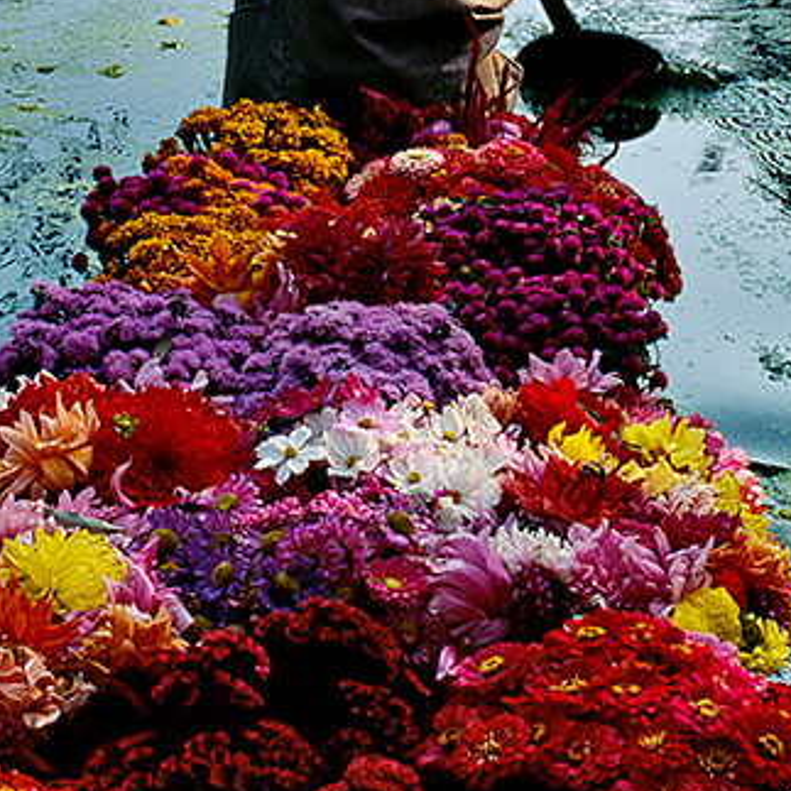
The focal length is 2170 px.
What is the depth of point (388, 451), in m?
2.900
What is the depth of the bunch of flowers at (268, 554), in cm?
267.8
